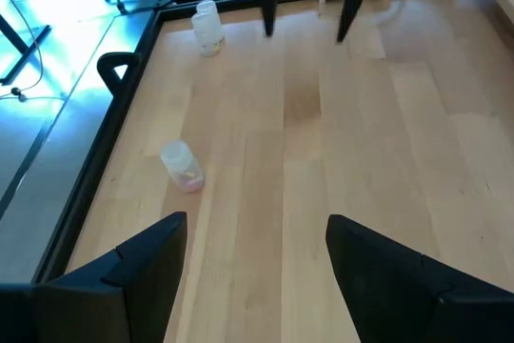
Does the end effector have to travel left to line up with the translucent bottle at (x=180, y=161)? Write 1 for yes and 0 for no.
1
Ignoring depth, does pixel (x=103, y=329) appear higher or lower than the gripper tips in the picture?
lower
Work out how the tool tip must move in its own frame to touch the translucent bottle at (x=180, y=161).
left: 6.4 cm, down: 4.4 cm, forward: 21.7 cm
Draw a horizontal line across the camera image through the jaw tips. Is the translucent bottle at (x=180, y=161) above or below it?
above
